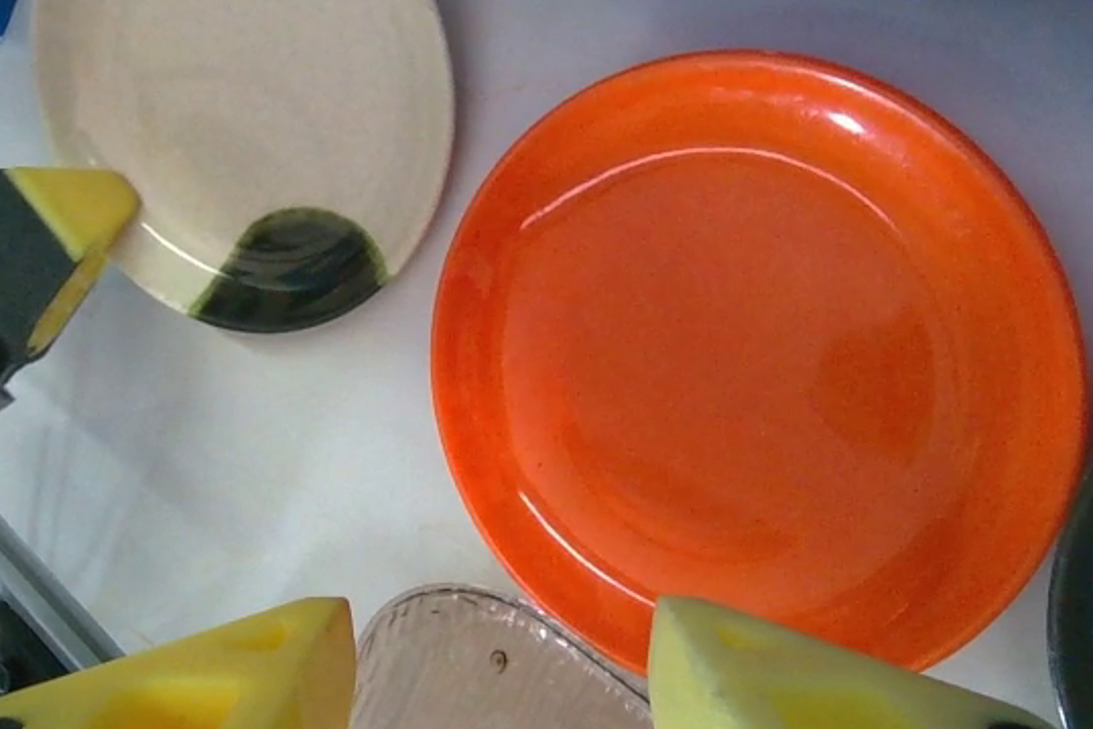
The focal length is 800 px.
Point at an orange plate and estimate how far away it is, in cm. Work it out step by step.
Pixel: (760, 354)
Edges: (431, 368), (1085, 354)
Apparent span = √((1085 - 431)² + (368 - 354)²) = 654 px
True span ≈ 14.8 cm
Distance from the camera = focal length · true span / apparent span = 800 · 14.8 / 654 = 18.1 cm
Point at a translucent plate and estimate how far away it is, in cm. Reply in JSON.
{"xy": [478, 727], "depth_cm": 25.0}
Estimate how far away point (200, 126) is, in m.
0.267
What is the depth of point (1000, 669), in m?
0.169
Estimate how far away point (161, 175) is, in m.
0.277
